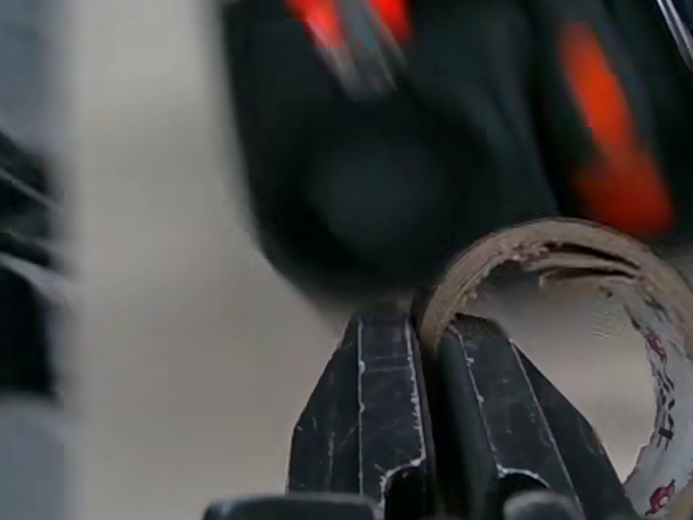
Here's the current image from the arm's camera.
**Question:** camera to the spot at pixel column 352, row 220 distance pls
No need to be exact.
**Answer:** 0.17 m

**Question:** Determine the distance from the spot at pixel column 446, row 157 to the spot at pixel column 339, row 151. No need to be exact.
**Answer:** 0.03 m

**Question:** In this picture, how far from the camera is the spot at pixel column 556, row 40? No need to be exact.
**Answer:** 0.18 m

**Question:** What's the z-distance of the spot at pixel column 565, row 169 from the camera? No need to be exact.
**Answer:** 0.17 m

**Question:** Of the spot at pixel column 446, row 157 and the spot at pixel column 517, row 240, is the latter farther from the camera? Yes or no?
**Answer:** No

